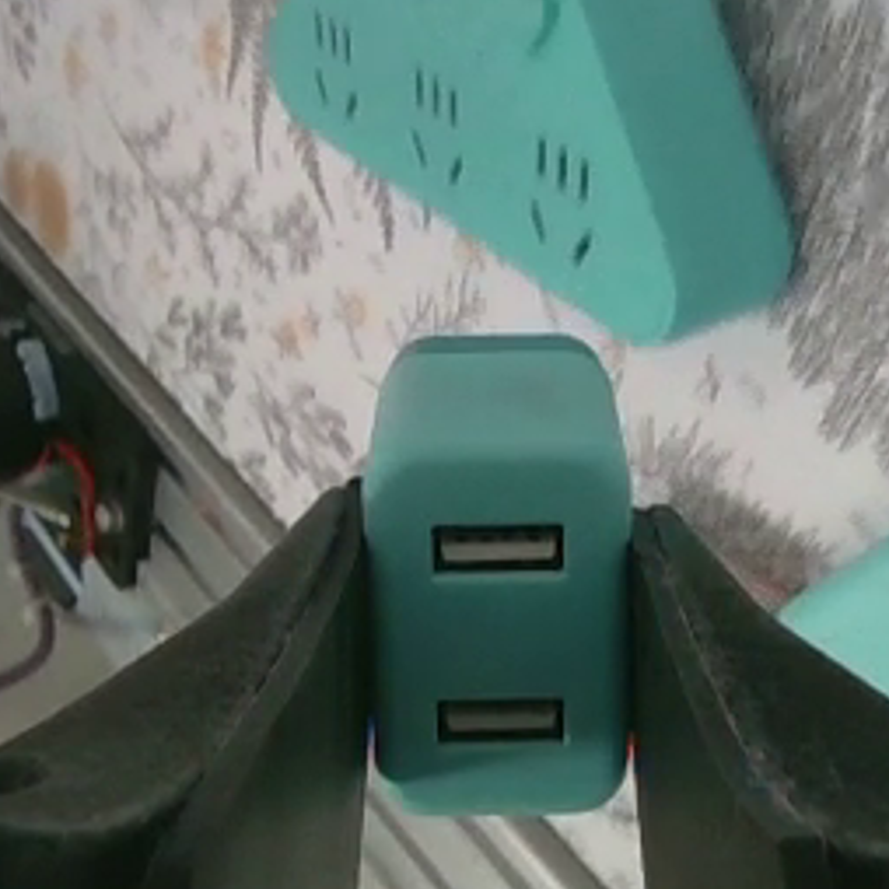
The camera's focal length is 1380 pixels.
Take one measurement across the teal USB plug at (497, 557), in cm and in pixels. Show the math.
True span ≈ 5.2 cm
Edge pixels: (497, 337), (497, 813)
Apparent span = 813 - 337 = 476 px
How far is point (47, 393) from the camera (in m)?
0.566
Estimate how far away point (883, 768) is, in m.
0.077
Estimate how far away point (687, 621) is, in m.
0.105
